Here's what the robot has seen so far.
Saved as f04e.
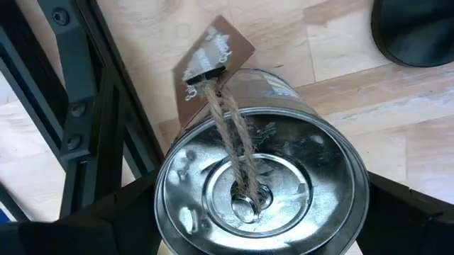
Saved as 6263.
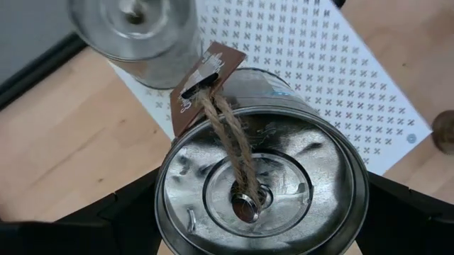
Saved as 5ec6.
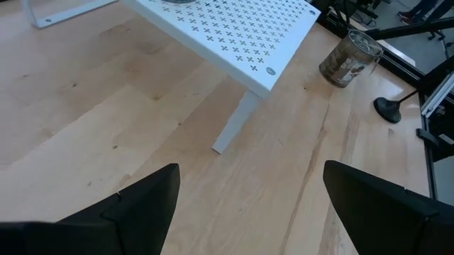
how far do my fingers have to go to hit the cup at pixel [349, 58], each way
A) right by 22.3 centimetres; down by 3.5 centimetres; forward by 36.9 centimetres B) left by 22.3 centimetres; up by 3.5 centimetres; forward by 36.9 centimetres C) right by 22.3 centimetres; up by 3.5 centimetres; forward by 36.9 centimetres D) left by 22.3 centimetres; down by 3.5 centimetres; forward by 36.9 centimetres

C

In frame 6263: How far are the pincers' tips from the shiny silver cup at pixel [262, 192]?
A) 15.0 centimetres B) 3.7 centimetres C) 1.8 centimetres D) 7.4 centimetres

B

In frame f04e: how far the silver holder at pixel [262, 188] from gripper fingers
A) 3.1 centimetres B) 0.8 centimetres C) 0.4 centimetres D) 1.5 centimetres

A

